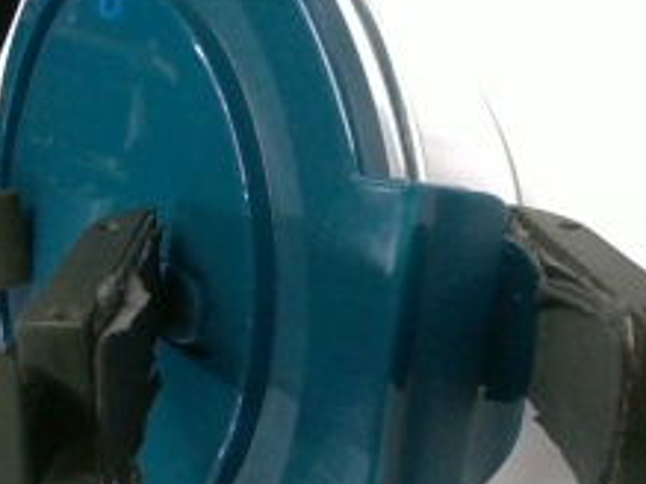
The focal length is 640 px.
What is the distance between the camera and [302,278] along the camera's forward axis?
0.252 ft

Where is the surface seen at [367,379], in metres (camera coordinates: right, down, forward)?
(0.005, 0.015, 0.070)

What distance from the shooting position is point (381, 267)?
0.068 metres

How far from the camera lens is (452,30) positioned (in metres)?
0.186

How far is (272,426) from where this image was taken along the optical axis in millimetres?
83

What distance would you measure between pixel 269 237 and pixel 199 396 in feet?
0.093

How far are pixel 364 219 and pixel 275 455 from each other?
34 millimetres

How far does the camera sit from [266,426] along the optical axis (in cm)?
8.4

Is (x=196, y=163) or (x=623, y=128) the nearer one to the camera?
(x=196, y=163)

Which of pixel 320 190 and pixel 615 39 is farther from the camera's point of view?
pixel 615 39

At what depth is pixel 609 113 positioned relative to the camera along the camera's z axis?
151 millimetres

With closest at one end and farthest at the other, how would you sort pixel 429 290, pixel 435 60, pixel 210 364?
pixel 429 290 < pixel 210 364 < pixel 435 60

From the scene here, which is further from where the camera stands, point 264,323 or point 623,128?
point 623,128

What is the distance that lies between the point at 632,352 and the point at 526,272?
1.8 cm

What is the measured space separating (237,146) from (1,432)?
0.045 m

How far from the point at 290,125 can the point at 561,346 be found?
0.042 m

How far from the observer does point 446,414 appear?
75mm

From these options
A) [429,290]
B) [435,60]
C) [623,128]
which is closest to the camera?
[429,290]

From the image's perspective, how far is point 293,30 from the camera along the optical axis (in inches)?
3.04

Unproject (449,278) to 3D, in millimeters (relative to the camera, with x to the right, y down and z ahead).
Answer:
(14, 4, 72)

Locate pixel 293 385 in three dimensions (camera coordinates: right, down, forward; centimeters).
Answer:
(-0.4, 1.8, 8.0)

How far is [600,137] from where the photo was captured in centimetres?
15.1

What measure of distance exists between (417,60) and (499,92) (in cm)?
3.1
